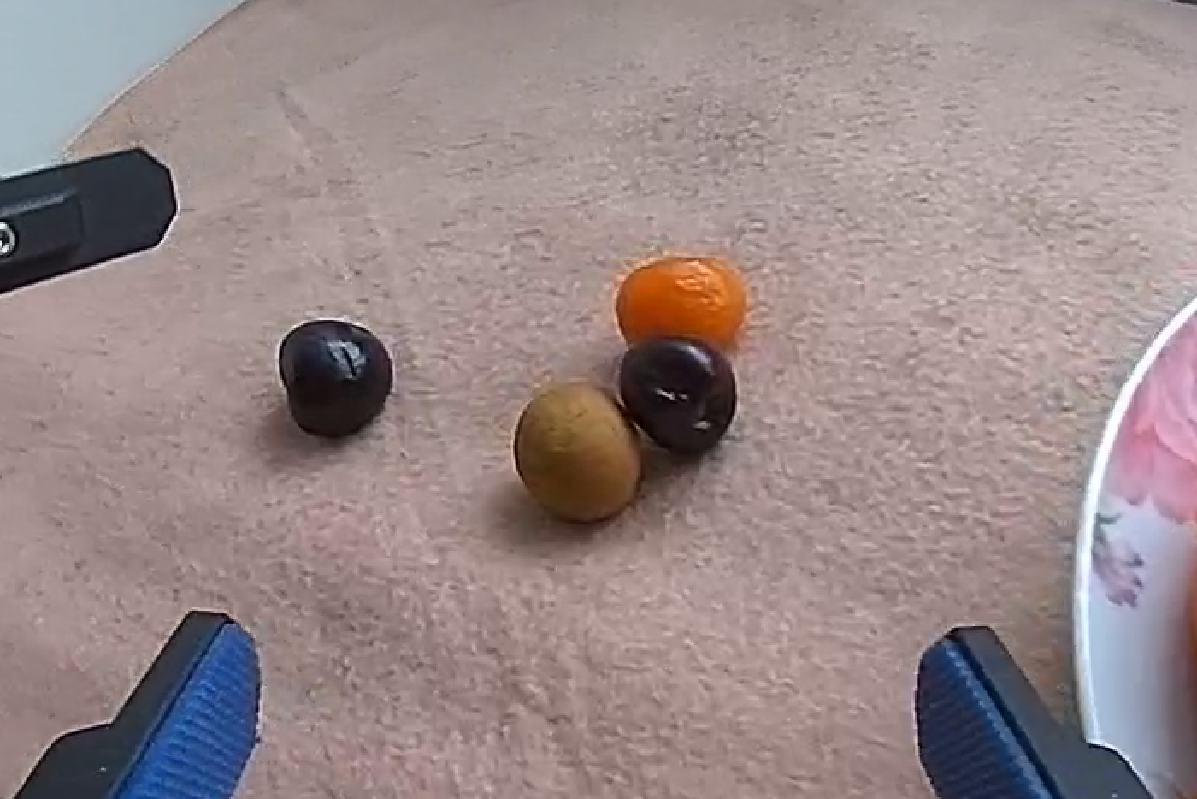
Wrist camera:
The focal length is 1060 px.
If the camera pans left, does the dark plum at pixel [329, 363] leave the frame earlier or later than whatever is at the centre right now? later
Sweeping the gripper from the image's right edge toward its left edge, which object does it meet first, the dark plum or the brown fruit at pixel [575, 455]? the brown fruit
